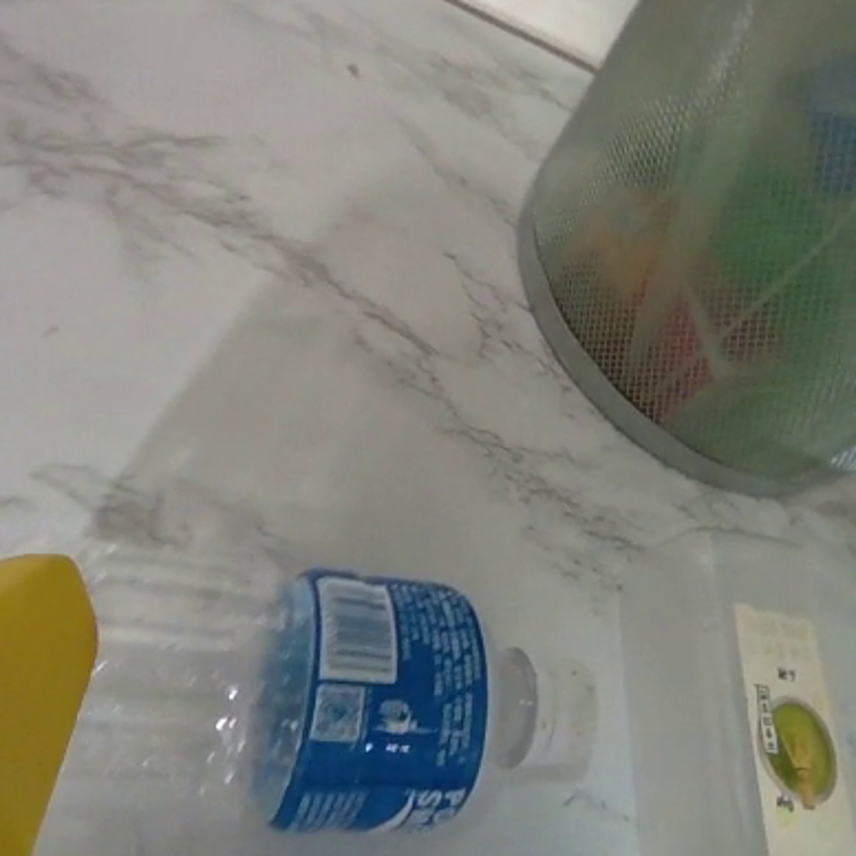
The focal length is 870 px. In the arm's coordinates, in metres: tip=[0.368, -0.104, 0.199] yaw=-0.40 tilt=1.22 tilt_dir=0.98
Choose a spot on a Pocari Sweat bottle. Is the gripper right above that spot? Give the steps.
Pocari Sweat bottle: at (321, 700)
Where the gripper would land: (197, 829)
Error right in the image ≈ 0.011 m
Error up in the image ≈ 0.020 m
Image right, in the arm's axes = (cos(yaw), sin(yaw)) = (cos(-0.40), sin(-0.40)) = (0.921, -0.389)
Image up, in the arm's axes = (-sin(yaw), cos(yaw)) = (0.389, 0.921)
Move = error right · image right + error up · image up = 0.011 · (0.921, -0.389) + 0.020 · (0.389, 0.921) = (0.018, 0.014) m
Goal = tip + move = (0.368, -0.104) + (0.018, 0.014) = (0.386, -0.090) m
Distance to move = √(0.018² + 0.014²) = 0.023 m
Lined up (within 0.02 m)? 0.023 ≥ 0.02, so no
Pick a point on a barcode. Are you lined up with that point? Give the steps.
Barcode: at (358, 618)
Where the gripper would land: (197, 829)
Error right in the image ≈ 0.019 m
Error up in the image ≈ 0.040 m
Image right, in the arm's axes = (cos(yaw), sin(yaw)) = (cos(-0.40), sin(-0.40)) = (0.921, -0.389)
Image up, in the arm's axes = (-sin(yaw), cos(yaw)) = (0.389, 0.921)
Move = error right · image right + error up · image up = 0.019 · (0.921, -0.389) + 0.040 · (0.389, 0.921) = (0.033, 0.029) m
Goal = tip + move = (0.368, -0.104) + (0.033, 0.029) = (0.401, -0.075) m
Distance to move = √(0.033² + 0.029²) = 0.044 m
Lined up (within 0.02 m)? 0.044 ≥ 0.02, so no
